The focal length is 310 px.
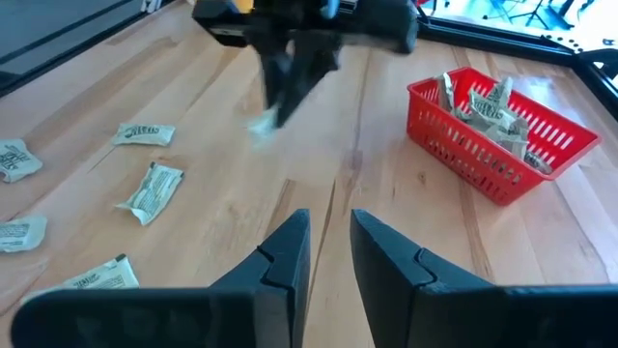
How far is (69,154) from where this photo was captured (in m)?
0.282

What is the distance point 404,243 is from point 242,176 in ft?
0.735

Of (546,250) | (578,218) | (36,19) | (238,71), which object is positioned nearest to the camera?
(546,250)

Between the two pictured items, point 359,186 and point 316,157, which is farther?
point 316,157

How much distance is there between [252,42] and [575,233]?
1.069 ft

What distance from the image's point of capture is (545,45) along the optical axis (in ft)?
1.824

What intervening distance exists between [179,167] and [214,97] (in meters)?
0.120

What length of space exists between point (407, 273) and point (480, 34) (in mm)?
633

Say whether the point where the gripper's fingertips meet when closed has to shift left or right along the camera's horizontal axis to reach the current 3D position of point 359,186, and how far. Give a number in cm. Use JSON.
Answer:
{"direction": "right", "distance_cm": 3.8}

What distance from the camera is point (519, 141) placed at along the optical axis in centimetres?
26.8

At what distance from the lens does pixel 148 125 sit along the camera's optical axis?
1.055ft

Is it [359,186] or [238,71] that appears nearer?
[359,186]

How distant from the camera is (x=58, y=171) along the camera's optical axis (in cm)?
26.7

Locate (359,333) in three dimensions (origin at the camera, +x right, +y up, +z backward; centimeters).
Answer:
(3.4, -10.3, -20.0)

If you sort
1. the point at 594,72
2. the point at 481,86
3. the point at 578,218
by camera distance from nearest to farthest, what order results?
the point at 578,218, the point at 481,86, the point at 594,72

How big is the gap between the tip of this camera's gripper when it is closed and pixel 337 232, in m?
0.148

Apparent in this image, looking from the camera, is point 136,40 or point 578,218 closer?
point 578,218

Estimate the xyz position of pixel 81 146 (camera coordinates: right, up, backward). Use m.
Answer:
(-0.210, 0.024, -0.291)

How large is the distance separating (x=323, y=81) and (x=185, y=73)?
17.8 centimetres

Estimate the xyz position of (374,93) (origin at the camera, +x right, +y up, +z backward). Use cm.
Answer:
(8.8, 10.4, -41.3)

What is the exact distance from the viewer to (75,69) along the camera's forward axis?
384 mm

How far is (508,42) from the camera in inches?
21.50

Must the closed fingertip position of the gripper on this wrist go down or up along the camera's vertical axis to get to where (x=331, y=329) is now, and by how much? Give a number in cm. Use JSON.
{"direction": "down", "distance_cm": 8.1}

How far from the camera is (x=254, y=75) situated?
16.34 inches

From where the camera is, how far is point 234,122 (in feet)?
1.113

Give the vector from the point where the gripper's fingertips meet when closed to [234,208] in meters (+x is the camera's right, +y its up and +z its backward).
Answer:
(-0.071, -0.011, -0.150)

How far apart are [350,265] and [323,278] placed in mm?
24
